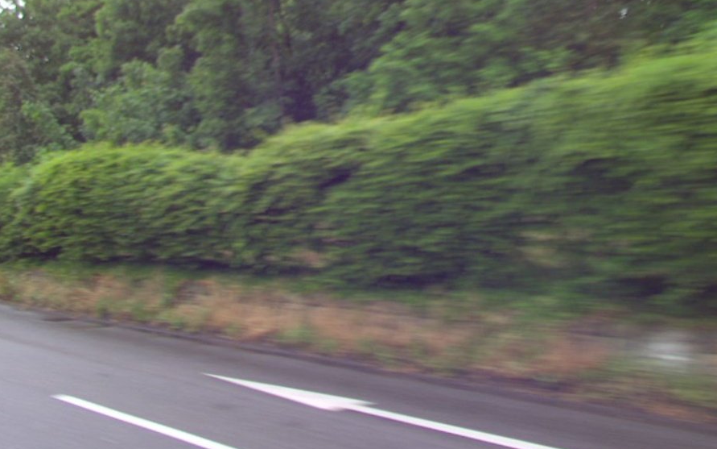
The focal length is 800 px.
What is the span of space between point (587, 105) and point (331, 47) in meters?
18.2

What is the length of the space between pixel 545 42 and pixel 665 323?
1038cm

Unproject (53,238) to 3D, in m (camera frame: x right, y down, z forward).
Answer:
(-5.40, 0.23, 14.06)

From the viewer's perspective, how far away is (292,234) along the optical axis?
32.7 feet

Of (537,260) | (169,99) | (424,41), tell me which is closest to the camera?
(537,260)

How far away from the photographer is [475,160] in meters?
7.97

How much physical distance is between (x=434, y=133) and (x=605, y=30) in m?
9.67

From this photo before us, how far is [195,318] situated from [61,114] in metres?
22.4

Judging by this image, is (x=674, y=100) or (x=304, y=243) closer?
(x=674, y=100)

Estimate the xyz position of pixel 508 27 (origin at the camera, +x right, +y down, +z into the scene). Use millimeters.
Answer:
(3090, -3932, 16525)

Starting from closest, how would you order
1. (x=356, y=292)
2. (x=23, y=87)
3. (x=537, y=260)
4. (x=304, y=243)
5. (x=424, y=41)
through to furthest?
(x=537, y=260)
(x=356, y=292)
(x=304, y=243)
(x=424, y=41)
(x=23, y=87)

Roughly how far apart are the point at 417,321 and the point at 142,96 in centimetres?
1622

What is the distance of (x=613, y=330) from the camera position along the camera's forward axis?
7065mm

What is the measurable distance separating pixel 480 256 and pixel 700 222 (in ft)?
7.48

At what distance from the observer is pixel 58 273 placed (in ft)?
45.9

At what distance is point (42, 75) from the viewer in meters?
32.5

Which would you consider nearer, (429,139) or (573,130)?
(573,130)

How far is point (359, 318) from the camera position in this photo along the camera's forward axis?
9025 mm

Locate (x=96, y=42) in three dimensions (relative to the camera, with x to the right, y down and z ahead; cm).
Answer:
(-986, -667, 2979)

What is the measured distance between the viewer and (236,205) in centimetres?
1058

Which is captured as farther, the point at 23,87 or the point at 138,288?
the point at 23,87

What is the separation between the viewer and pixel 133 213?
12.7m

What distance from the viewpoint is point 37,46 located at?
3263cm
